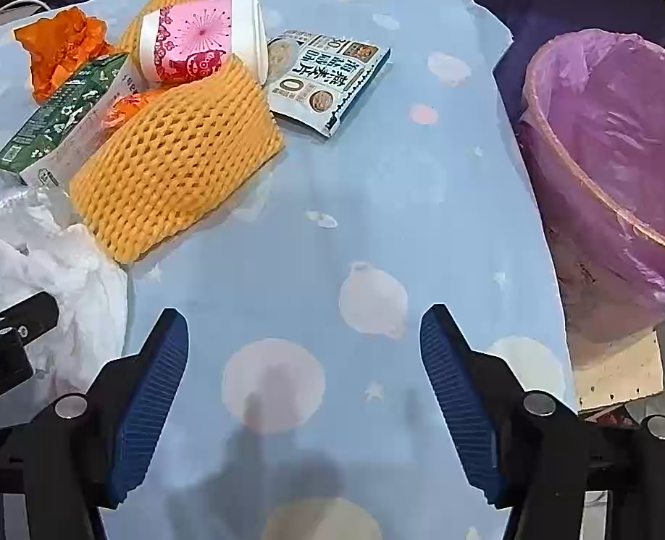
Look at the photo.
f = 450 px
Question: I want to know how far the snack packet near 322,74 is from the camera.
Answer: 284 mm.

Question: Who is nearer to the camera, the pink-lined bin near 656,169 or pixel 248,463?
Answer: Pixel 248,463.

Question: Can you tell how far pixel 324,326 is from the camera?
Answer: 219 mm.

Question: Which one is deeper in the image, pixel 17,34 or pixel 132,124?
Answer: Pixel 17,34.

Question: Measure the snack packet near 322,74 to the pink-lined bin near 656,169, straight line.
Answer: 353 mm.

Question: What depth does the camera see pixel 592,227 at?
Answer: 232 mm.

